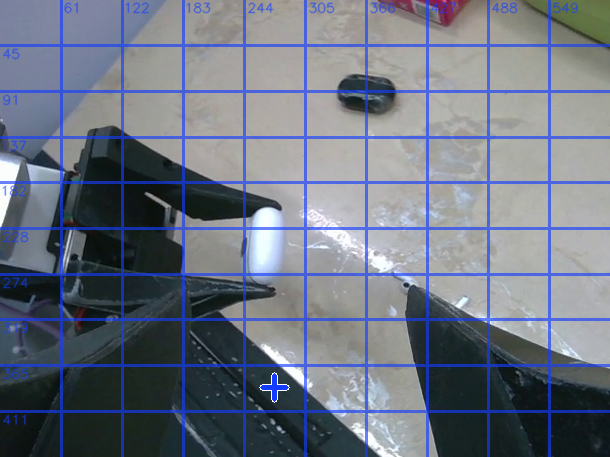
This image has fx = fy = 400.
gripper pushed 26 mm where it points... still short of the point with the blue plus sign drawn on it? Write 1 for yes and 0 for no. 1
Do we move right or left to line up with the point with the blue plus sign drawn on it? left
